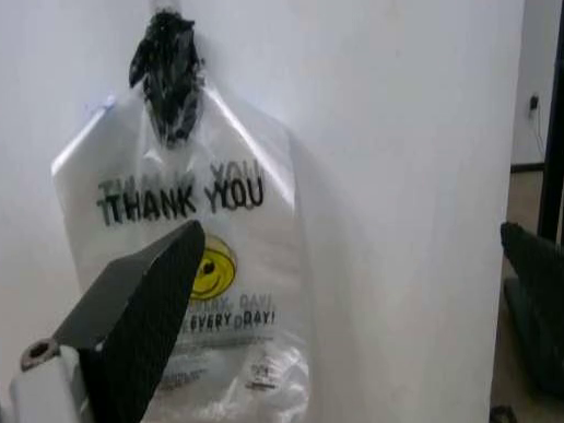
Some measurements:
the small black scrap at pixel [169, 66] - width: 0.092 m
